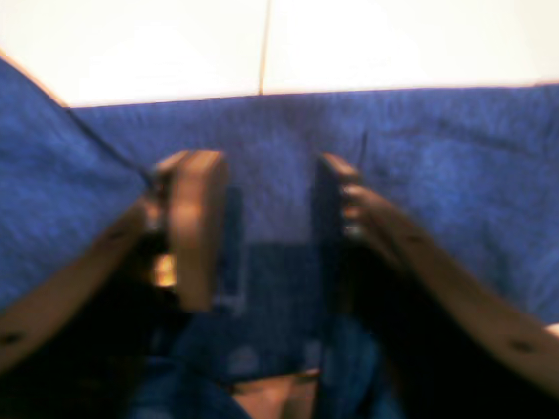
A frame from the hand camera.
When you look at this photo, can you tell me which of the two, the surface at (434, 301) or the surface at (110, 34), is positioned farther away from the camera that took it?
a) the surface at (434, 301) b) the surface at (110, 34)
b
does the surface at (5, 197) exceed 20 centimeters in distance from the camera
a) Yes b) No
b
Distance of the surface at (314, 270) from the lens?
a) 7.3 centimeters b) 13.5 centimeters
b
